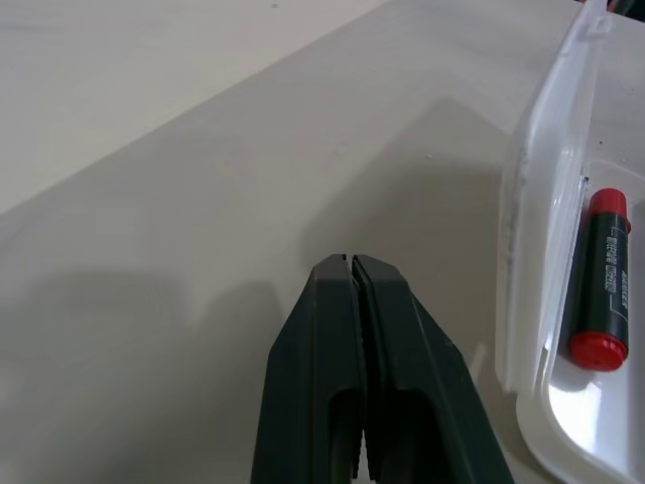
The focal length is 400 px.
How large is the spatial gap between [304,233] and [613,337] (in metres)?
0.125

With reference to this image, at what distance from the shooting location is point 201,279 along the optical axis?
0.152 meters

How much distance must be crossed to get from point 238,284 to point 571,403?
12.8cm

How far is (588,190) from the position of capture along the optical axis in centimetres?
22.6

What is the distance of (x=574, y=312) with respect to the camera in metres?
0.160

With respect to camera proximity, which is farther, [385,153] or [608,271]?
[385,153]

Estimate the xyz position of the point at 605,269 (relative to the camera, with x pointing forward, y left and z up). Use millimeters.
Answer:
(167, -120, -11)

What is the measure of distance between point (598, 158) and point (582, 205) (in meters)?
0.064

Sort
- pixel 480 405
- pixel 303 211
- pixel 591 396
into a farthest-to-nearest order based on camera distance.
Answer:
1. pixel 303 211
2. pixel 591 396
3. pixel 480 405

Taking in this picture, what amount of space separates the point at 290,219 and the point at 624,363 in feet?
0.486

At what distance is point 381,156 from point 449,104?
0.096 m

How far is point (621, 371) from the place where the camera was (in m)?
0.152

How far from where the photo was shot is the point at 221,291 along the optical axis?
150 millimetres

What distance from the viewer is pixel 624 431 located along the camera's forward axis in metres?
0.136

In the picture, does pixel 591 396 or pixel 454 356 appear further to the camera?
pixel 591 396

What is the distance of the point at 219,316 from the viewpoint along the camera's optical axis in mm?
142

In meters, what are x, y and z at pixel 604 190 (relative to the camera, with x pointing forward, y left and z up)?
(0.209, -0.150, 0.029)

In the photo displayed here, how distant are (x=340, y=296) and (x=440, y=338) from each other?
0.019m

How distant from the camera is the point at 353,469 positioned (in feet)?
0.209

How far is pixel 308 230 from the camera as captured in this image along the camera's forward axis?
0.177 meters

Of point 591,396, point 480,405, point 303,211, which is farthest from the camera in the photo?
point 303,211

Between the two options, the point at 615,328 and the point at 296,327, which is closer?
the point at 296,327

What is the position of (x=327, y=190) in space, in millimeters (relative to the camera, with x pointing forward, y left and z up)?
(197, -2, 27)
